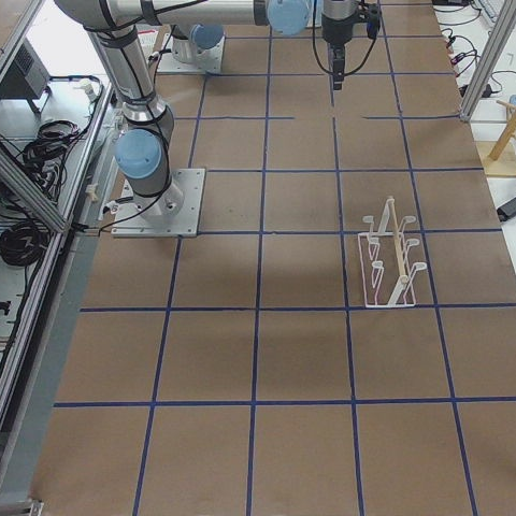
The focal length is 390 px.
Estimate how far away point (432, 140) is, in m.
1.358
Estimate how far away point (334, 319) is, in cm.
104.6
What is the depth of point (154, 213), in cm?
117.2
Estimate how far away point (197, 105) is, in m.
1.448
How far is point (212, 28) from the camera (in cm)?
134.8
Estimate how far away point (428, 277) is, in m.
1.104
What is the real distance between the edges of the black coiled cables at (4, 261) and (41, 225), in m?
0.230
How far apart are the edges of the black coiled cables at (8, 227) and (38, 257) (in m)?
0.237
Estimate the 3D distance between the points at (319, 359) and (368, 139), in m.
0.784
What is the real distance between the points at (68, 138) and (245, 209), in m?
1.645
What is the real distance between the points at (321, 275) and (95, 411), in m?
0.654
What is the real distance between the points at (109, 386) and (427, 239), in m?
0.942
